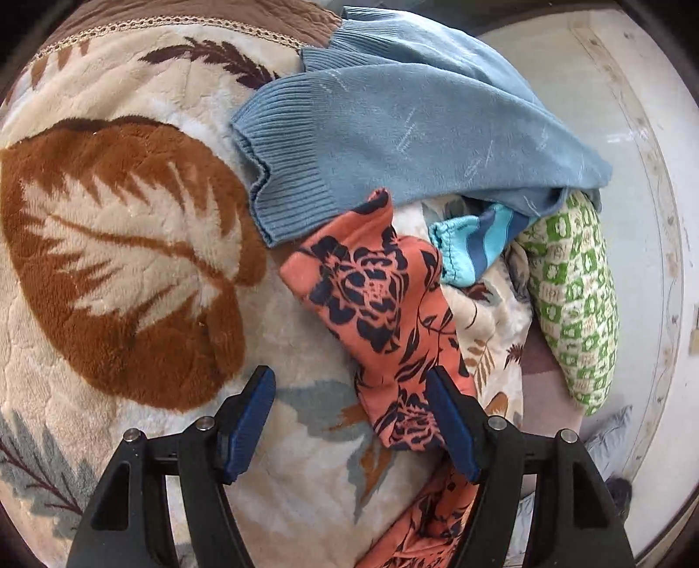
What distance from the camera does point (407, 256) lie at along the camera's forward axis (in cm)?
15.1

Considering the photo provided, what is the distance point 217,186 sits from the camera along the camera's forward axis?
3.61 inches

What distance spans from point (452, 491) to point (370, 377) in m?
0.168

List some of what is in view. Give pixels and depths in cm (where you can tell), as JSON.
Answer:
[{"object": "blue knit sweater", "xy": [393, 122], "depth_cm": 17.6}, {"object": "plush leaf-patterned blanket", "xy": [130, 218], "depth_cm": 7.0}, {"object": "tiled wall", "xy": [633, 174]}, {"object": "green-and-white patterned pillow", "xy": [572, 306], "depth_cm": 32.9}]

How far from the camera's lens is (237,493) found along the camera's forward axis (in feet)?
0.303

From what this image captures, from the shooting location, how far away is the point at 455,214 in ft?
0.847

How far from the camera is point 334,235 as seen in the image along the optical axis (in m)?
0.130

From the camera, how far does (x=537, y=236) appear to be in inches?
12.36

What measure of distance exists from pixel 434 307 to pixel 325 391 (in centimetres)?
10.0

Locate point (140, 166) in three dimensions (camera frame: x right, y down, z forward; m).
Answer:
(-0.081, -0.052, 0.070)

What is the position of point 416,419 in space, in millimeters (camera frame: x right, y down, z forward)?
(44, 76, 157)

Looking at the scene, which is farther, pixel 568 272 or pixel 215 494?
pixel 568 272

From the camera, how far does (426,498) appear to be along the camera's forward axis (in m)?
0.201

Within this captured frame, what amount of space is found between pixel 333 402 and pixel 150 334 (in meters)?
0.101

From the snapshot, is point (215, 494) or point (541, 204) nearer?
point (215, 494)

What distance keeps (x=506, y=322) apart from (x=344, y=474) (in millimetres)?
317

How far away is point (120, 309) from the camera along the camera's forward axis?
6.9 centimetres
